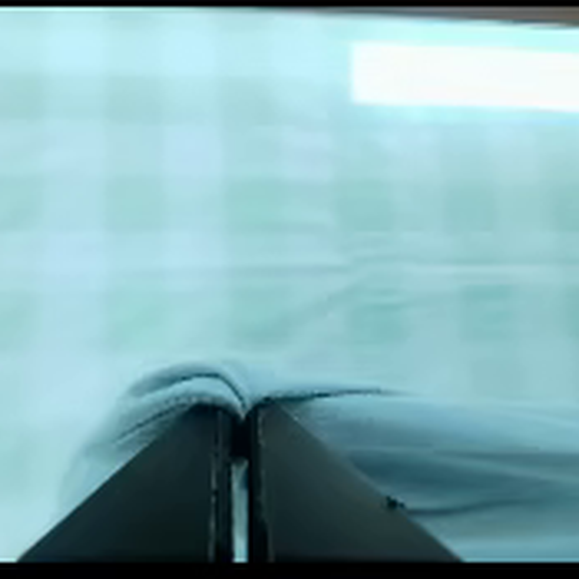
[request] Could you tell me how far apart the surface at [514, 428] and the surface at [223, 84] really are? [centimeters]
[reply] 29.9 centimetres
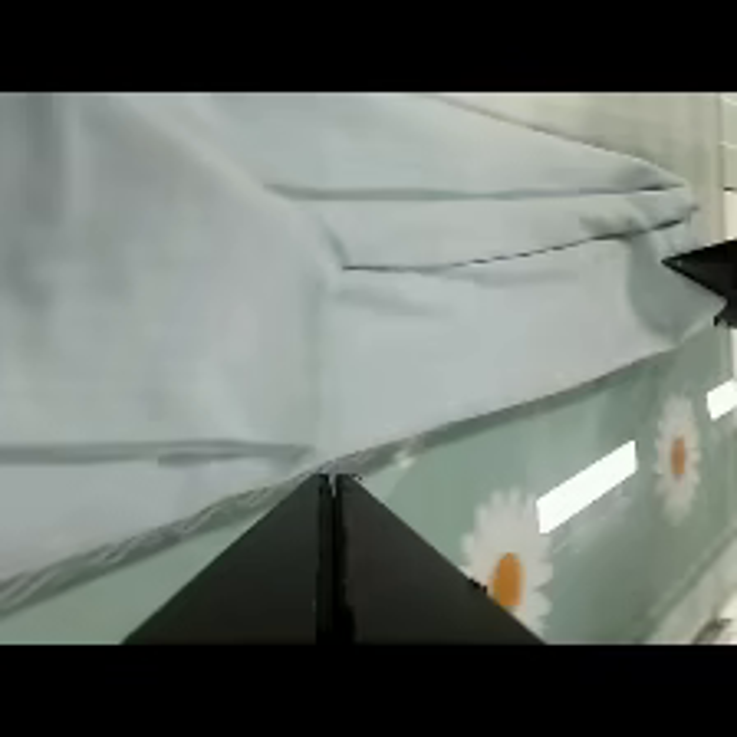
[request] Could you tell me how far apart the surface at [90, 245] and the surface at [166, 363] really are? [centimeters]
[reply] 5.1 centimetres
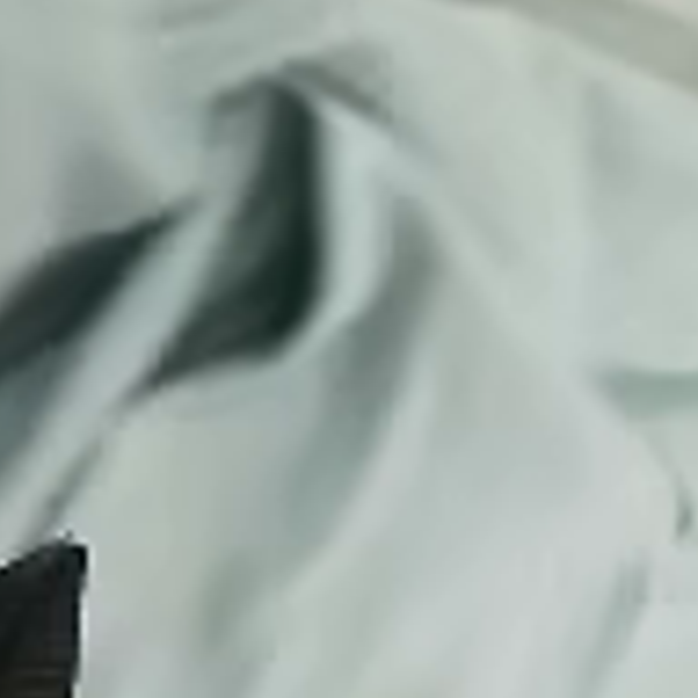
[request] Could you tell me how far apart the surface at [505, 396] and the surface at [243, 694] really are? [centimeters]
[reply] 7.3 centimetres
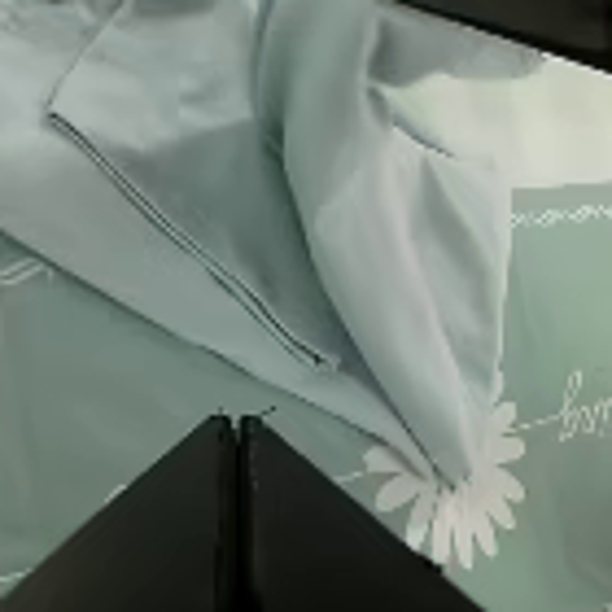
[request] Could you tell me how far apart the surface at [133, 347] and the surface at [321, 365] really are? [centimeters]
[reply] 10.2 centimetres
